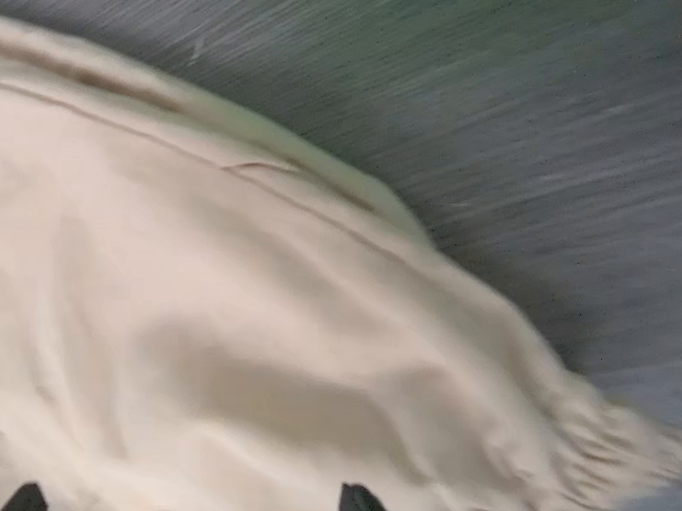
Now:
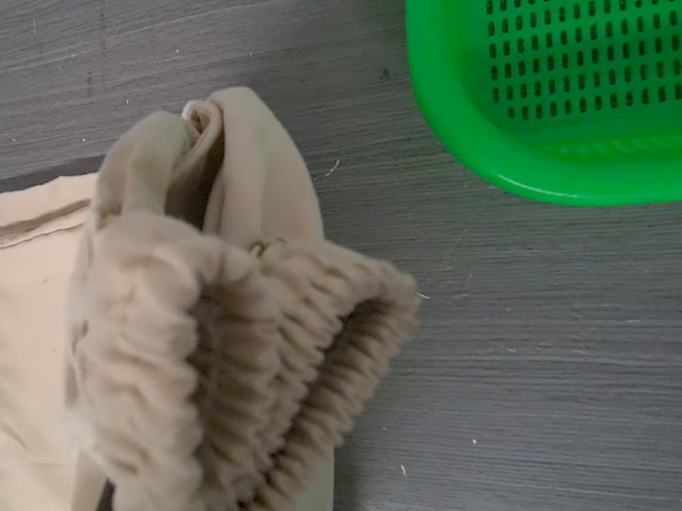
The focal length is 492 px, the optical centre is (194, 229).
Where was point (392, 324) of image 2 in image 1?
moved
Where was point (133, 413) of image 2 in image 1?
moved
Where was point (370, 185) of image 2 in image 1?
[241, 56]
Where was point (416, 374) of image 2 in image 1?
hidden
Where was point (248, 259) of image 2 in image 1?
moved
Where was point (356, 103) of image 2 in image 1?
out of view
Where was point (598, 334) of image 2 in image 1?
[575, 142]
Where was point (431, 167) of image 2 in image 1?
[306, 6]
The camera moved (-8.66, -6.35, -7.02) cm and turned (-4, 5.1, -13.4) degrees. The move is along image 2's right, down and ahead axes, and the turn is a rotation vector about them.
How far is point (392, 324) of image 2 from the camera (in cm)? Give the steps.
In image 1: it moved, so can't triangulate
Depth ≈ 8.1 cm
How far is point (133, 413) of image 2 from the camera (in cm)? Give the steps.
In image 1: it moved, so can't triangulate
Depth ≈ 6.7 cm
